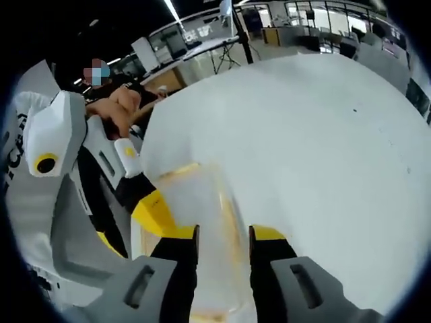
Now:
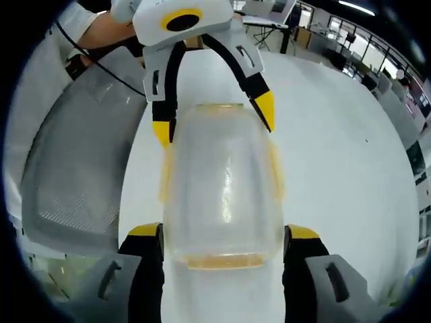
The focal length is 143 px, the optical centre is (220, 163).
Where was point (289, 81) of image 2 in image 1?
[254, 91]
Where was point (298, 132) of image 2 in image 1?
[269, 140]
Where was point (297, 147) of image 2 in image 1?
[270, 156]
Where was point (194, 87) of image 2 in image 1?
[170, 134]
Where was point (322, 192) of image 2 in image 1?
[309, 193]
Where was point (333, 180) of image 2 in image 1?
[321, 174]
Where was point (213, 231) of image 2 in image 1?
hidden
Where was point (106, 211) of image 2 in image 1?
hidden
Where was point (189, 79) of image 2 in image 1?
[166, 128]
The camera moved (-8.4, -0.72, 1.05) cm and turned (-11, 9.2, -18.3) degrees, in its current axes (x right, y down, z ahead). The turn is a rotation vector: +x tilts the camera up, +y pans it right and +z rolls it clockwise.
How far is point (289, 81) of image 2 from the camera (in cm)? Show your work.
In image 1: (254, 91)
Lens distortion: too large to triangulate
Estimated depth ≈ 33.0 cm
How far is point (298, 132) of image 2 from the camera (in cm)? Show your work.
In image 1: (269, 140)
Lens distortion: too large to triangulate
Estimated depth ≈ 24.3 cm
